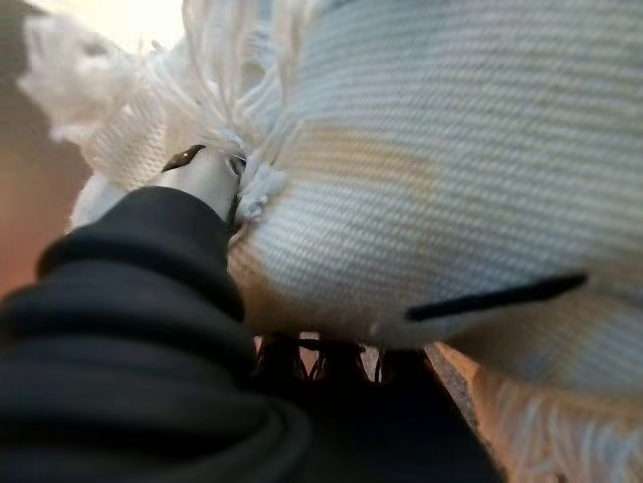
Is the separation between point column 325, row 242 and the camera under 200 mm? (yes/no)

yes

